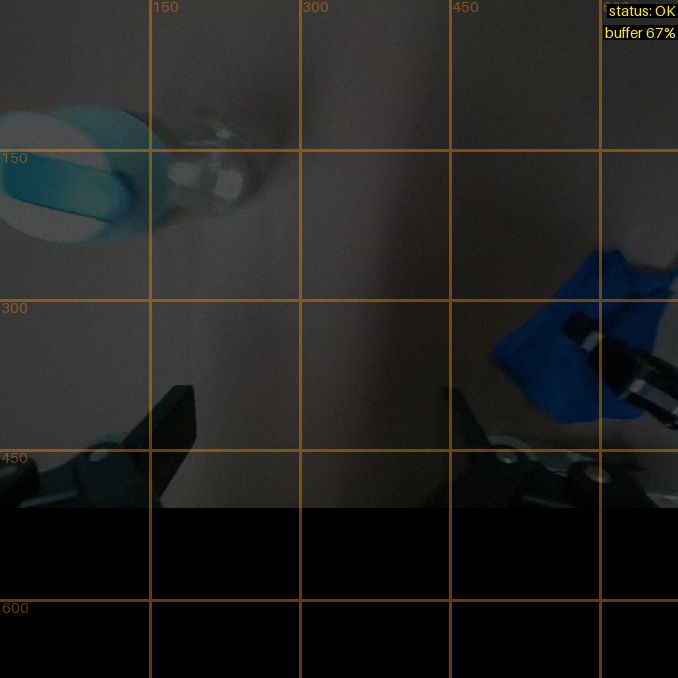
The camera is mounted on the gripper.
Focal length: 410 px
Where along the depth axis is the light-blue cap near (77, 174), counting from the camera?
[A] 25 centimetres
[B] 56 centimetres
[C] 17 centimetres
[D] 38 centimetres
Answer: C
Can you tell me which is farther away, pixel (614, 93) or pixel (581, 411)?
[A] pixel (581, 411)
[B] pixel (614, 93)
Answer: A
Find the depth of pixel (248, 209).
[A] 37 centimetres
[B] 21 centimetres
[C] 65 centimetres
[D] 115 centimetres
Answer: A
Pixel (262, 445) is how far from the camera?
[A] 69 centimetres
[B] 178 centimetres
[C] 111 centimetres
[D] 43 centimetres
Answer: D
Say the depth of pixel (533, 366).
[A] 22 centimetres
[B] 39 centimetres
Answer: B
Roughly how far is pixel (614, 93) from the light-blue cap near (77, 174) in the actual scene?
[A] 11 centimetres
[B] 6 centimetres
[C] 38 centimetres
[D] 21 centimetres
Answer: C
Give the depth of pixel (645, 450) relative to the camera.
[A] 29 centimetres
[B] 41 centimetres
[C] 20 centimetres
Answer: B
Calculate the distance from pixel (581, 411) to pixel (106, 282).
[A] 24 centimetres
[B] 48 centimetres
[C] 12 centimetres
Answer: B
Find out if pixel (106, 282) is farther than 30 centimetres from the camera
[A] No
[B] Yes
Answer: B
